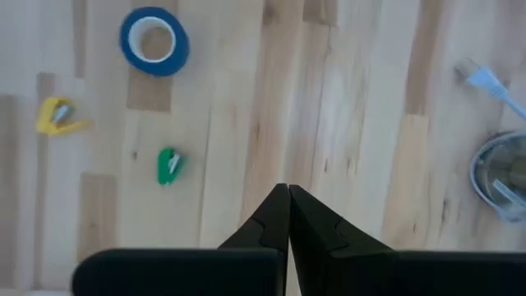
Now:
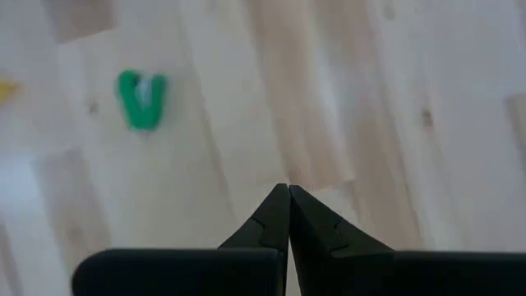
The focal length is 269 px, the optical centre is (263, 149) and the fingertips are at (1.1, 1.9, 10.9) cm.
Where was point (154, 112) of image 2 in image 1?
[174, 175]
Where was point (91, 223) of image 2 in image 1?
[107, 225]
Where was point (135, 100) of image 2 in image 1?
[166, 166]
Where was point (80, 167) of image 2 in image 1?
[112, 189]
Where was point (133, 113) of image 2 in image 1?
[161, 173]
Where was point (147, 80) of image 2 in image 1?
[177, 157]
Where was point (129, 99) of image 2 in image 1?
[162, 165]
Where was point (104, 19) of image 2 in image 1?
[164, 103]
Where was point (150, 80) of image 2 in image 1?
[179, 157]
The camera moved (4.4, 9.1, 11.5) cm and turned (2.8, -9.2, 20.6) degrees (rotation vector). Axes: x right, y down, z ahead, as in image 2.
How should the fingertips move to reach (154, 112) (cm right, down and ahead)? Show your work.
Match in image 1: (174, 175)
Lens distortion: small
Without the rotation = (174, 175) rotated by (-2.8, 9.2, -20.6) degrees = (235, 208)
Parallax in y = 208 - 112 = 96 px
Pixels from centre = 208 - 149 = 59 px
Depth = (focal length * move down - pixels from centre * move ahead) / parallax = (269 * 9.1 - 59 * 11.5) / 96 = (2447.9 - 678.5) / 96 = 1769.4 / 96 = 18.4 cm
Right of the camera = (x - centre x) * depth / focal length = (154 - 263) * 18.4 / 269 = -7.5 cm
Down from the camera = (y - centre y) * depth / focal length = (112 - 149) * 18.4 / 269 = -2.5 cm
From the fingertips = (right, down, depth) - fingertips = (-7.5, -2.5, 18.4) - (1.1, 1.9, 10.9) = (-8.6, -4.4, 7.5) cm
Between the fingers? no
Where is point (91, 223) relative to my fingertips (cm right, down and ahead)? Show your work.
Match in image 1: (107, 225)
Lens distortion: small
Without the rotation = (107, 225) rotated by (-2.8, 9.2, -20.6) degrees = (193, 274)
Parallax in x = 193 - 91 = 102 px
Pixels from centre = 193 - 263 = -70 px
Depth = (focal length * move right - pixels from centre * move ahead) / parallax = (269 * 4.4 - (-70) * 11.5) / 102 = (1183.6 - (-805)) / 102 = 1988.6 / 102 = 19.5 cm
Right of the camera = (x - centre x) * depth / focal length = (91 - 263) * 19.5 / 269 = -12.5 cm
Down from the camera = (y - centre y) * depth / focal length = (223 - 149) * 19.5 / 269 = 5.4 cm
From the fingertips = (right, down, depth) - fingertips = (-12.5, 5.4, 19.5) - (1.1, 1.9, 10.9) = (-13.6, 3.5, 8.6) cm
Between the fingers? no
